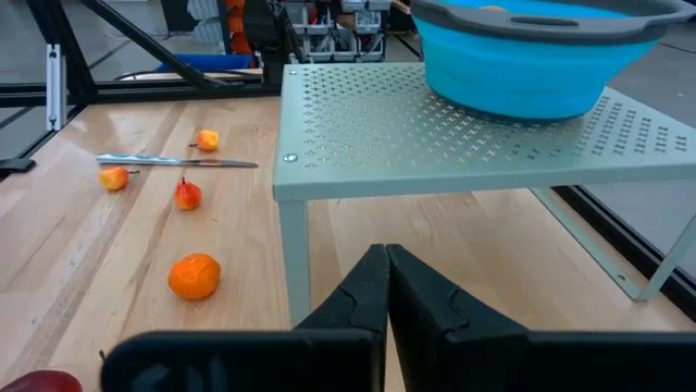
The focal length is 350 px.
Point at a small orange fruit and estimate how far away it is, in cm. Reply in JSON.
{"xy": [194, 273], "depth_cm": 30.5}
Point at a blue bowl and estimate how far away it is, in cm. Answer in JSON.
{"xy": [533, 80], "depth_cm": 22.5}
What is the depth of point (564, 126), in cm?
26.7
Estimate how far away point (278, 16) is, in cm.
63.9
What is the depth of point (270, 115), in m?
0.639
